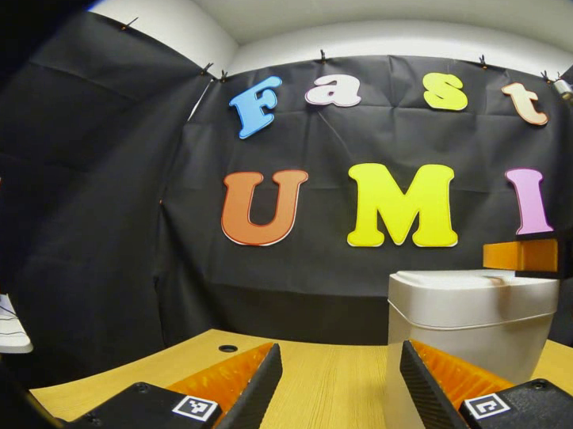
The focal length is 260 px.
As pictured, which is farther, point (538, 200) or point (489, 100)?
point (489, 100)

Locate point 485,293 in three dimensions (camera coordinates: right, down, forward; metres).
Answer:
(0.161, 0.072, 0.151)

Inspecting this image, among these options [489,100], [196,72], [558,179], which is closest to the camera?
[558,179]

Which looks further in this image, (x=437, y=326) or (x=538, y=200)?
(x=538, y=200)

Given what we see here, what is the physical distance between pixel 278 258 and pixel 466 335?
614mm

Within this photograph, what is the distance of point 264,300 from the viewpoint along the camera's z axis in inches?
28.16

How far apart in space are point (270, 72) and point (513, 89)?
1.041 m

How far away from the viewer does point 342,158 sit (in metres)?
0.770

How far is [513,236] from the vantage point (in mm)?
525

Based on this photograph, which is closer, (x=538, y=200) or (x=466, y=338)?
(x=466, y=338)

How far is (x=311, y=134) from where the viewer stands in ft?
2.710

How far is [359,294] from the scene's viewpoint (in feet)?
2.113

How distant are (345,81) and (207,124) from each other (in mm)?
563

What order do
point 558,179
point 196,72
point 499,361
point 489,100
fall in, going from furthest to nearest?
point 196,72 → point 489,100 → point 558,179 → point 499,361

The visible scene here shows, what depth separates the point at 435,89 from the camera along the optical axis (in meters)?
0.734

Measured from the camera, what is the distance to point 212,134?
92.2cm

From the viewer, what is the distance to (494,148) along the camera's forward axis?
612mm

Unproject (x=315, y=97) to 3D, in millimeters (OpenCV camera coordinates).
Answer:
(83, -501, 859)

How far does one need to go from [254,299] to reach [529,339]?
27.52 inches

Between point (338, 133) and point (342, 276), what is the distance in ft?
1.713

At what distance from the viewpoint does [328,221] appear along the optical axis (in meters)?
0.729

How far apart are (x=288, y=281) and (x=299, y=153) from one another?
1.527ft

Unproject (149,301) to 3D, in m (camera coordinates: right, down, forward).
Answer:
(-0.482, 0.305, 0.719)
